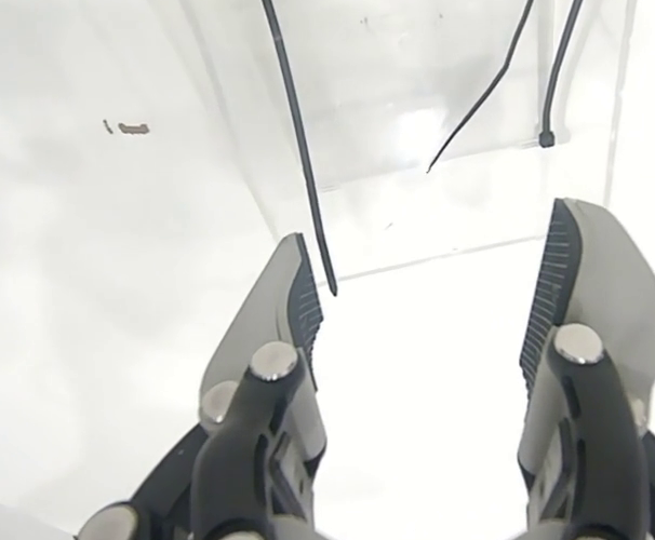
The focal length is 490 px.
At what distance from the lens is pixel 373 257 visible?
19.4 cm

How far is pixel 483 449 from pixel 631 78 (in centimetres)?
26.3

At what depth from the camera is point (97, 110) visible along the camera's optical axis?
0.497ft

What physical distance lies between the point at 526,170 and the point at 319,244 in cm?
8.2

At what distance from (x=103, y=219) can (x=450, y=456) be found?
0.851 ft

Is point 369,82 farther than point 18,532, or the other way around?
point 18,532

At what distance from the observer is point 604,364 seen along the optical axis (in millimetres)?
74

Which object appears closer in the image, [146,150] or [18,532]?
[146,150]

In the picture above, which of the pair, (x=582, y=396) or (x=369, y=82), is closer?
(x=582, y=396)

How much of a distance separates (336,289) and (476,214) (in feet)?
0.218

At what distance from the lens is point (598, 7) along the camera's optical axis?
120 mm

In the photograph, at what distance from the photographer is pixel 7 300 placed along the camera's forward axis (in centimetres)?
21.1

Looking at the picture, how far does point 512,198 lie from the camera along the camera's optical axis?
17.1 cm

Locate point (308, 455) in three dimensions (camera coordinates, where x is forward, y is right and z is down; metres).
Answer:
(0.093, -0.002, 0.034)

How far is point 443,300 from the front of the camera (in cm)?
21.3

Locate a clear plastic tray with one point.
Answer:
(389, 27)

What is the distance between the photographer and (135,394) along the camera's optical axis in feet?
0.855

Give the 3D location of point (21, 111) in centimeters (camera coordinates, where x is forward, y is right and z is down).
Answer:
(15.3, -8.3, -4.6)
